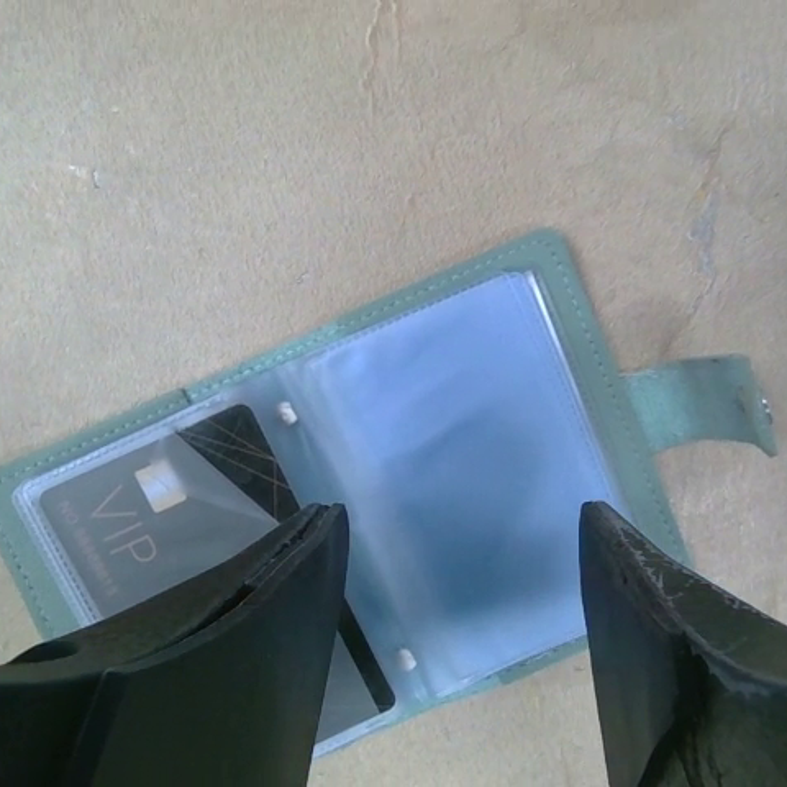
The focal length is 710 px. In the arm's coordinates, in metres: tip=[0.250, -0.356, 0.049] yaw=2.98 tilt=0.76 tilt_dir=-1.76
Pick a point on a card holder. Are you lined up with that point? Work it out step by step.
Card holder: pixel (445, 413)
Going straight down, the gripper lands at: (463, 495)
Gap right in the picture ~ -0.004 m
Gap up in the picture ~ 0.021 m
Picture right, in the arm's axes = (cos(yaw), sin(yaw)) = (cos(2.98), sin(2.98)) = (-0.987, 0.161)
Picture up, in the arm's axes = (-sin(yaw), cos(yaw)) = (-0.161, -0.987)
Move = gap right * picture right + gap up * picture up = -0.004 * (-0.987, 0.161) + 0.021 * (-0.161, -0.987) = (0.001, -0.021) m
New position = tip + move = (0.250, -0.356) + (0.001, -0.021) = (0.251, -0.377) m
Distance to move = sqrt(0.001**2 + (-0.021)**2) = 0.021 m
Lined up (within 0.02 m)? 0.021 >= 0.02, so no
